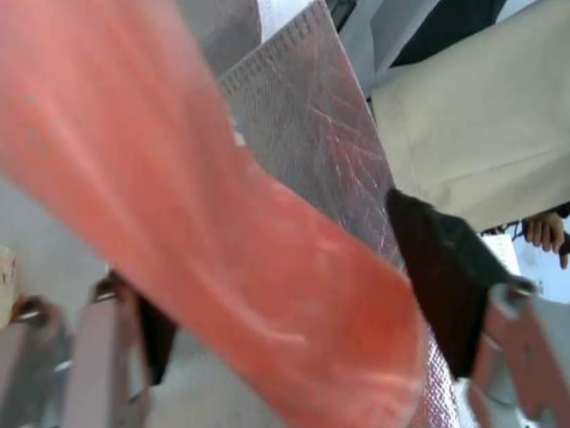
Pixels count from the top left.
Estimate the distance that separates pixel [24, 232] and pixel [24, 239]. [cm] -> Estimated: 0.4 cm.
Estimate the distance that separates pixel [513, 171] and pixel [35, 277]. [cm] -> Estimated: 78.4 cm.
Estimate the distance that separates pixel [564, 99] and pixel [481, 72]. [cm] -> Estimated: 14.5 cm.
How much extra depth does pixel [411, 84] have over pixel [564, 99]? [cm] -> It's 15.5 cm deeper.
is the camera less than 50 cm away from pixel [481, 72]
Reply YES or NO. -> NO
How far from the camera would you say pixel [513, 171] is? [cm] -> That's 67.9 cm.
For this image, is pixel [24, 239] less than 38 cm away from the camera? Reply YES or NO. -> YES
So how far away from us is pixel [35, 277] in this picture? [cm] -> That's 23.6 cm.
